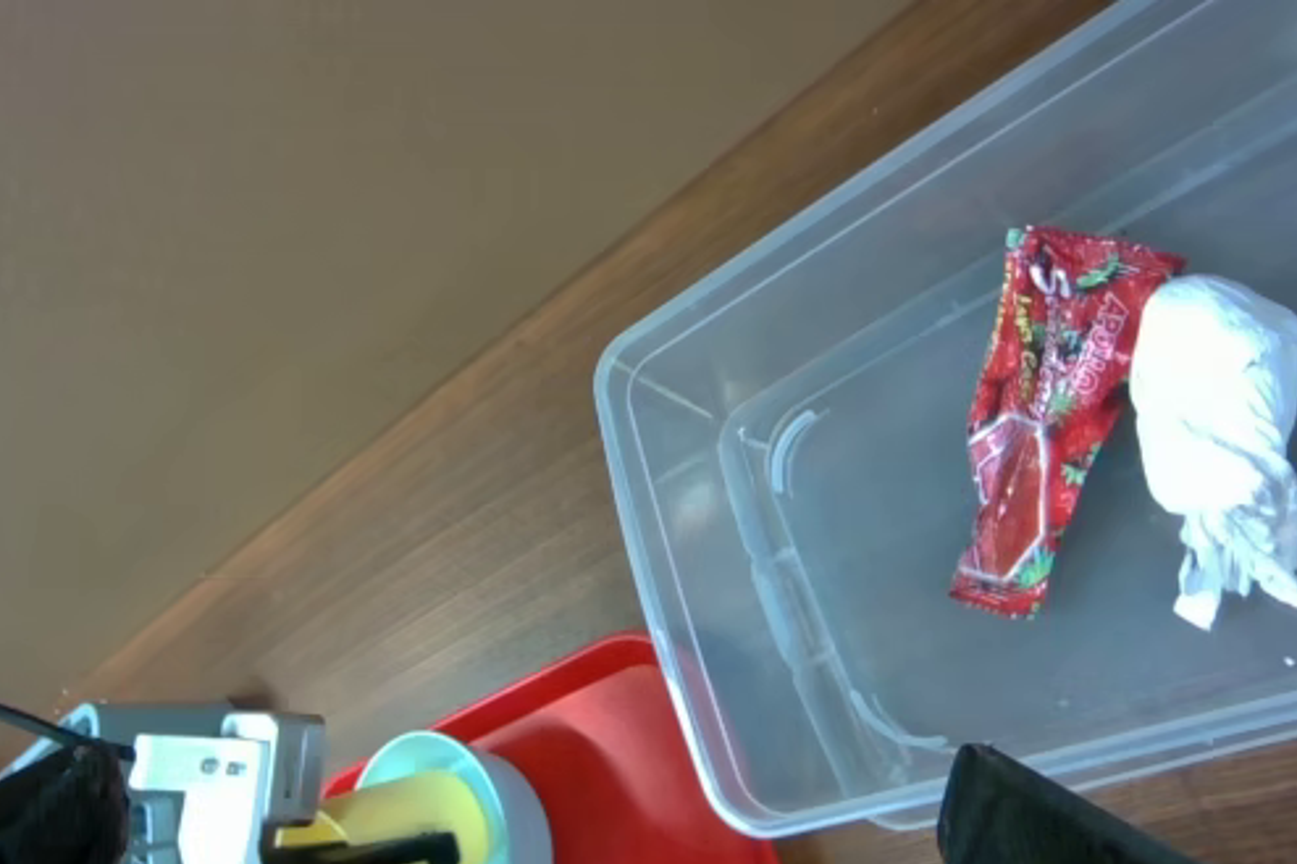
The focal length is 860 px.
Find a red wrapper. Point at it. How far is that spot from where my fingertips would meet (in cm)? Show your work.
Where the fingertips would meet: at (530, 783), depth ≈ 9.5 cm
Red wrapper: at (1080, 284), depth ≈ 28.8 cm
Forward = object depth - fingertip depth = 28.8 - 9.5 = 19.3 cm
Right of the fingertips ≈ 18.7 cm
Down from the fingertips ≈ -9.8 cm
Total distance = √(forward² + right² + down²) = √(19.3² + 18.7² + (-9.8)²) = 28.6 cm
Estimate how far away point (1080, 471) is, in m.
0.288
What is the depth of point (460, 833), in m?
0.373
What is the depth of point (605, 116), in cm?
40.2
